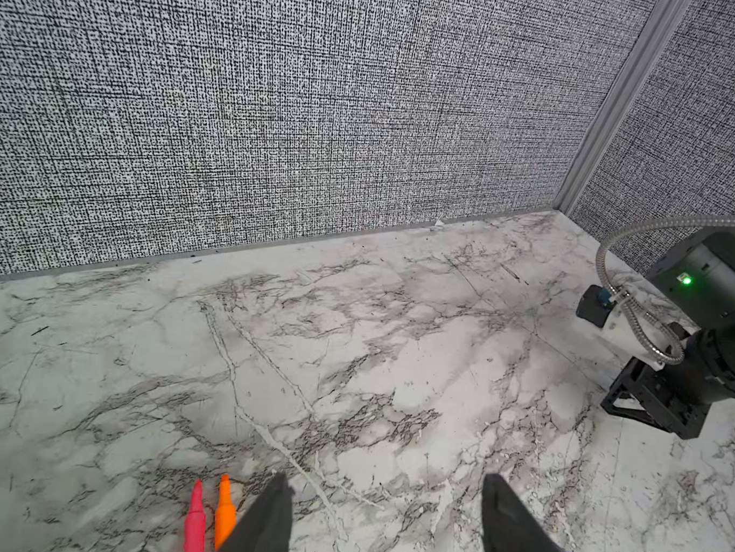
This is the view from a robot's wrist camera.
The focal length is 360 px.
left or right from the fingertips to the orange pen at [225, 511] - Left.
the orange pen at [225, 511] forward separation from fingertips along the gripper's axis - 11.6 centimeters.
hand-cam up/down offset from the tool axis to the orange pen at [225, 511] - Down: 18.9 centimeters.
